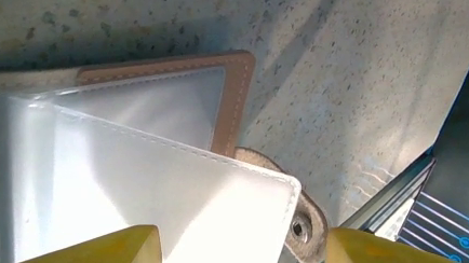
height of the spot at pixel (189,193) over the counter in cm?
3.9
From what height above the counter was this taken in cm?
8.7
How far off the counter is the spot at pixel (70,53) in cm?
0.0
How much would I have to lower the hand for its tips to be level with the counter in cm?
5.2
